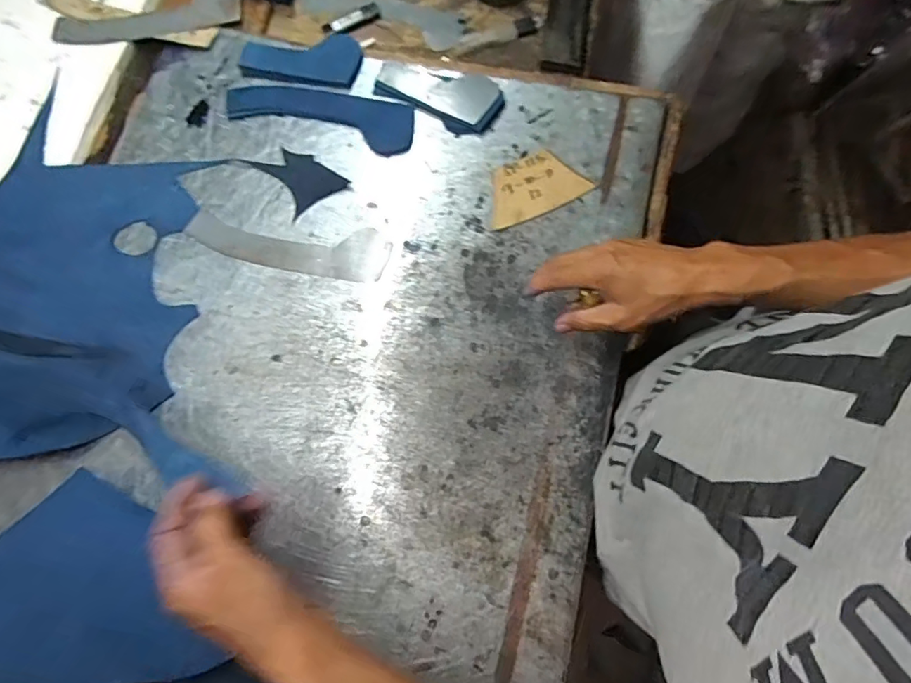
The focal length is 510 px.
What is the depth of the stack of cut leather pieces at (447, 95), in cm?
61.8
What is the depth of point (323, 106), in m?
0.614
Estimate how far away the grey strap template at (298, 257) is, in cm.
57.9
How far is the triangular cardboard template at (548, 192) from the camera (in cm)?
58.6
